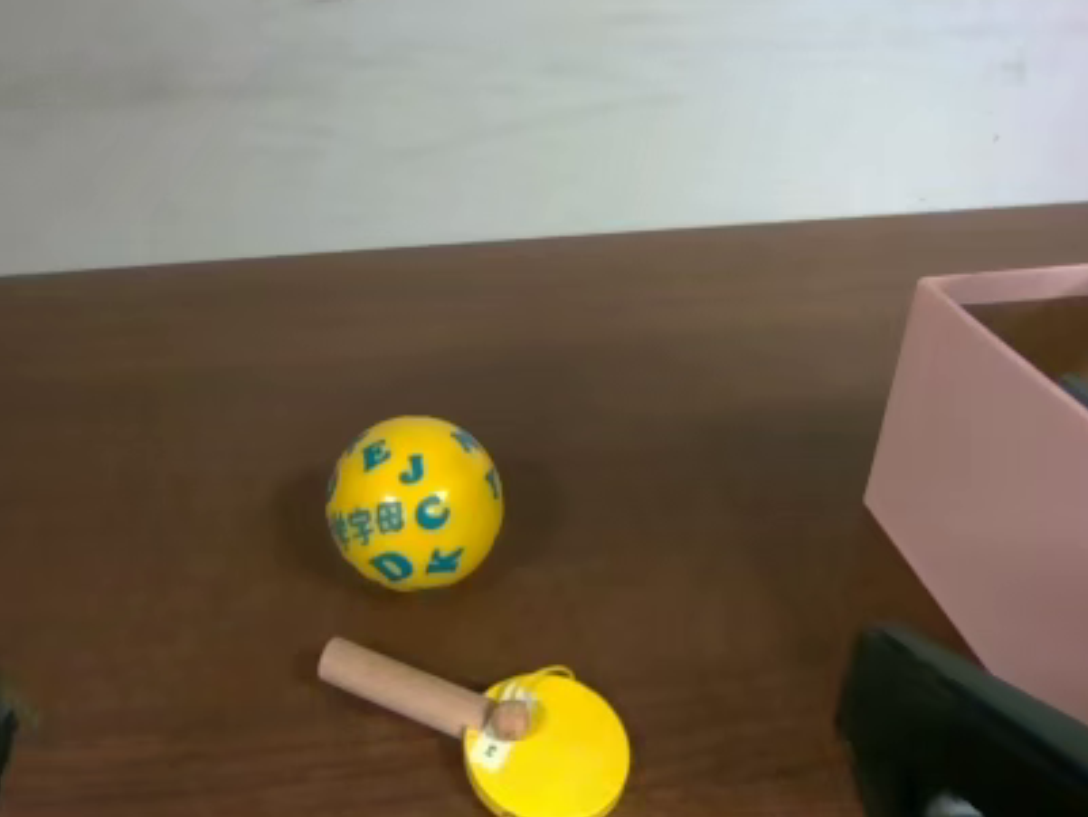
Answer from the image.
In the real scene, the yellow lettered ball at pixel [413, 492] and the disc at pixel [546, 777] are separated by 9.8cm, point to point.
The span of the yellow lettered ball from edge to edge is 6.1cm.
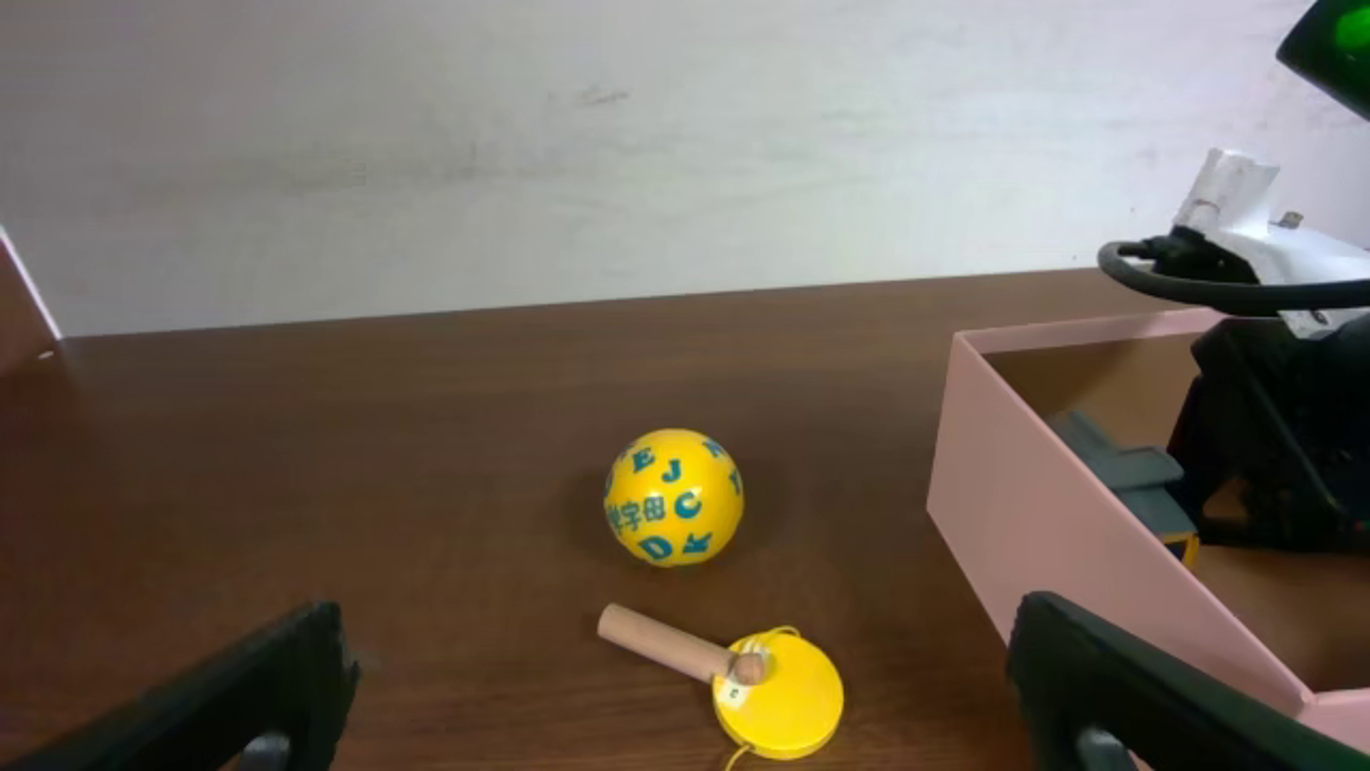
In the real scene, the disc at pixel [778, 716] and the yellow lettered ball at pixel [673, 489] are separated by 10.7cm, point to point.
